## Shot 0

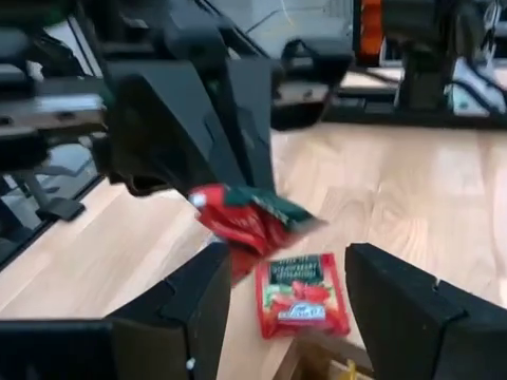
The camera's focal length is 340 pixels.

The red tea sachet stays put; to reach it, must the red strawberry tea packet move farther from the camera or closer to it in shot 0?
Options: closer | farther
closer

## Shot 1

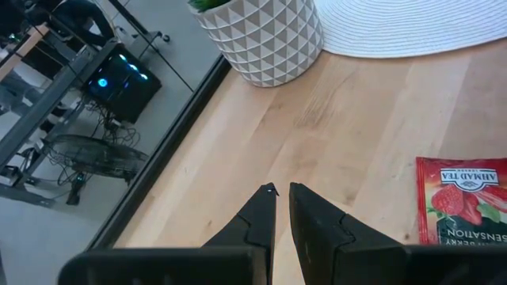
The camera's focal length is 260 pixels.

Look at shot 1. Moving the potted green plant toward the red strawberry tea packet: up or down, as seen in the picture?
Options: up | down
down

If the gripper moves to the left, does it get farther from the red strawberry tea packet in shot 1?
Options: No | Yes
Yes

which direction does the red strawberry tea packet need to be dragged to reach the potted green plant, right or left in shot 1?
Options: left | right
left

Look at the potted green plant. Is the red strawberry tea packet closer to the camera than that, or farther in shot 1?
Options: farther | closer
closer

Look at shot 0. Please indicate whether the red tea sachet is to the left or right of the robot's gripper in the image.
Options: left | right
left

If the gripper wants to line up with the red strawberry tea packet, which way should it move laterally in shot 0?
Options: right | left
right

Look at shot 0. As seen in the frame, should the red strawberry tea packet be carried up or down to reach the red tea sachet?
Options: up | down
up

